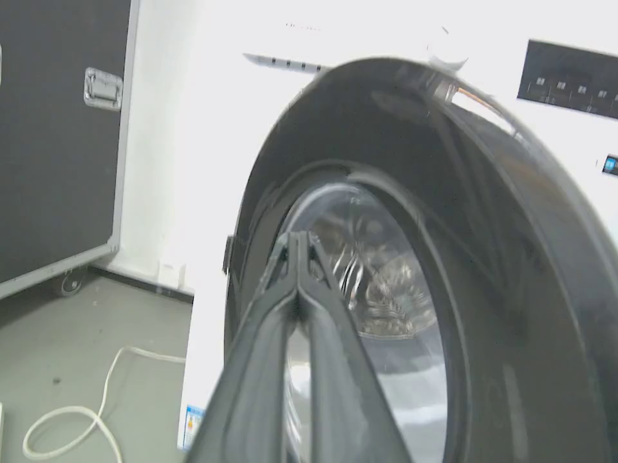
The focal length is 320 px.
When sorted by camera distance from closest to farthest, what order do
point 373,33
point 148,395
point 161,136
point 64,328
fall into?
1. point 373,33
2. point 148,395
3. point 64,328
4. point 161,136

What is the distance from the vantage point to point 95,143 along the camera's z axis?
980mm

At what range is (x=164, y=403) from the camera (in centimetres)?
75.7

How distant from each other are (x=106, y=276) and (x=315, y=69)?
4.201 feet

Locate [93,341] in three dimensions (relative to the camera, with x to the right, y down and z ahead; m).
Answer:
(-0.641, 0.327, 0.922)

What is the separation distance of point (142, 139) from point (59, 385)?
79.6cm

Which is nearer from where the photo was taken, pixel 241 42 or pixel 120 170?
pixel 241 42

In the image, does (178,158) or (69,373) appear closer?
(69,373)

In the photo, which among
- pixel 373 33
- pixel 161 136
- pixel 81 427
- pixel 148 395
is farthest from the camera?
pixel 161 136

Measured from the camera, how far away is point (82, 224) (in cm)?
102.2

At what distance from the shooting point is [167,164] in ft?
3.657

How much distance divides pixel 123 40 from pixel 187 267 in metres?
0.794

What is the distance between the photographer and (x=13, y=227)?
0.791 meters

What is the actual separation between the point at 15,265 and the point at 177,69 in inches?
29.90

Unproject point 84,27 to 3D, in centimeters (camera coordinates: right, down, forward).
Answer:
(-62.1, -56.4, 81.7)

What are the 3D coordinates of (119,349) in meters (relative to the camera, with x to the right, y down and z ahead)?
(-0.553, 0.345, 0.908)

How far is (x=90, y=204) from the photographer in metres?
1.036

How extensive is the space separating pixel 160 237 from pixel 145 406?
0.621m

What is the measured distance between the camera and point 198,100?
1039mm

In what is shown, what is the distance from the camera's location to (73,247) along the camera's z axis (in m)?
1.011

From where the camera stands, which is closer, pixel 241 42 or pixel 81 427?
pixel 241 42

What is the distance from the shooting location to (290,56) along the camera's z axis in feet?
1.447

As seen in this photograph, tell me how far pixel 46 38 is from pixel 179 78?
37.3 cm
